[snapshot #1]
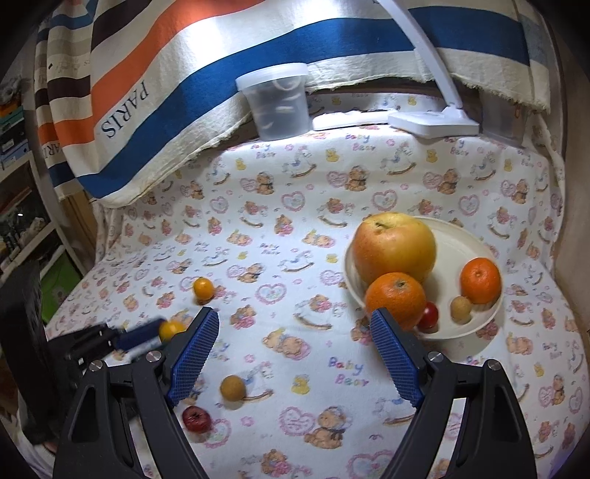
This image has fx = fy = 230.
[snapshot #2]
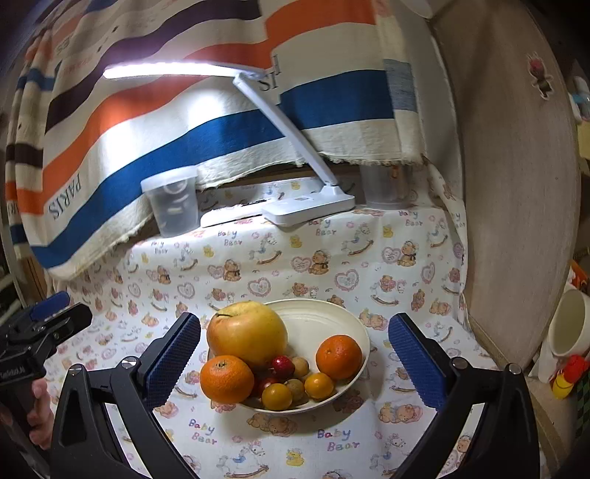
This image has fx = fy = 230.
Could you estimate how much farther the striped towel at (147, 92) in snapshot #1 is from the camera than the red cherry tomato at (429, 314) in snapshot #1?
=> 5.9 cm.
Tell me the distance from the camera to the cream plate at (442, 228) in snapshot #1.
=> 26.7 cm.
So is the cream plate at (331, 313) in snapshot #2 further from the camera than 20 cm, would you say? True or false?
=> True.
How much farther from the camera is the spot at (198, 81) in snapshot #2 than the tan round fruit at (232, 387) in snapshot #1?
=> 11.5 cm.
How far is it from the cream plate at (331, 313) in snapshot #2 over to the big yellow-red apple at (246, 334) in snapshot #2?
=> 14.1 cm.
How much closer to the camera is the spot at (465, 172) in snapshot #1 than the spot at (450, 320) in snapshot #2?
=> 6.0 cm.
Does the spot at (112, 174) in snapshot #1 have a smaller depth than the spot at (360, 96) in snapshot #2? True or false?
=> False.
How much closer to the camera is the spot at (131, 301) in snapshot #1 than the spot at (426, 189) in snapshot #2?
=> 4.6 cm.
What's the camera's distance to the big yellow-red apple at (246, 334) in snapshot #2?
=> 20.8 cm.
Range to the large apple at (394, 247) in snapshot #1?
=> 17.9 cm.
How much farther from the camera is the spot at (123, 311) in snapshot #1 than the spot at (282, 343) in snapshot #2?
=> 4.1 cm.
